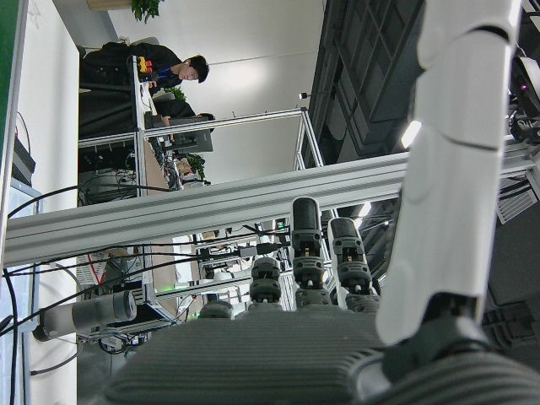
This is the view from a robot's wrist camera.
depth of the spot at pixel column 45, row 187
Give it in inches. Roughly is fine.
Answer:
43
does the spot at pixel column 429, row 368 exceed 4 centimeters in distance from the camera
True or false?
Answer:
True.
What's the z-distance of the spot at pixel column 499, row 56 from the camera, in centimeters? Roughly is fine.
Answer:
9
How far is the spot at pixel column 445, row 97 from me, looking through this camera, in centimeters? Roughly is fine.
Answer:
9
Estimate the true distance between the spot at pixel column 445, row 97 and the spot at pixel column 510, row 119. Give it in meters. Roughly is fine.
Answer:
0.57
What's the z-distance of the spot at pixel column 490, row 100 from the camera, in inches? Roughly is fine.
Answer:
4
